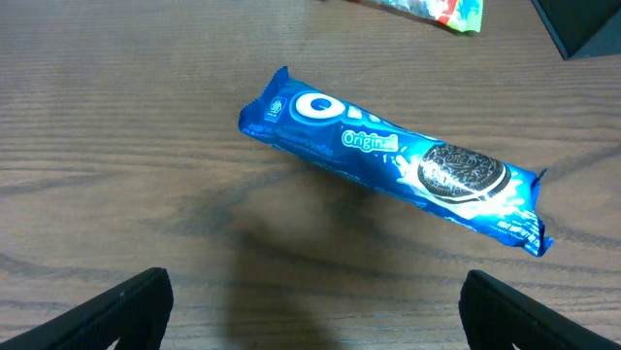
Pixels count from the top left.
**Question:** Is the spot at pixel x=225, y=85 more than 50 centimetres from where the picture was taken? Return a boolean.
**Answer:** false

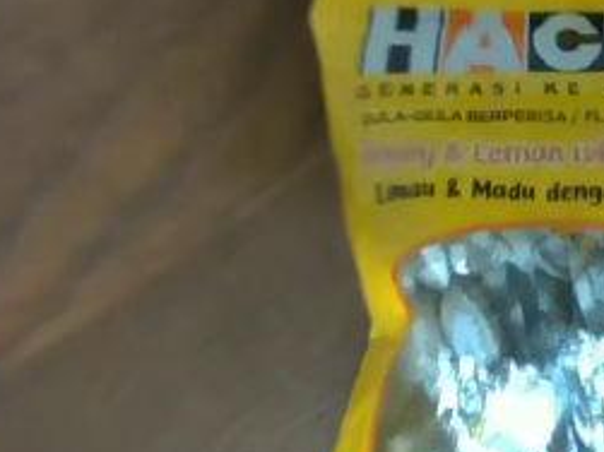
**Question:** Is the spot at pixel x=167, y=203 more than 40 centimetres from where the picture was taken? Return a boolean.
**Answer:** false

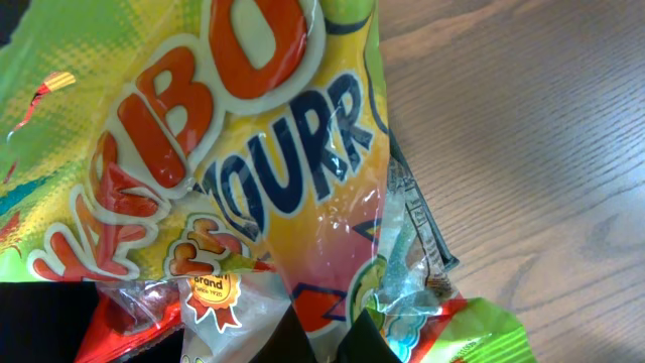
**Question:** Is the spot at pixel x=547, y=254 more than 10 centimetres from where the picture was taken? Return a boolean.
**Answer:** true

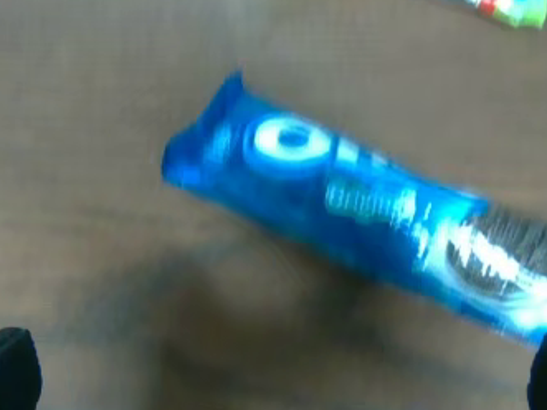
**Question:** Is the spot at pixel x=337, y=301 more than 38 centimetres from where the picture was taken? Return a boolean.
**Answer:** false

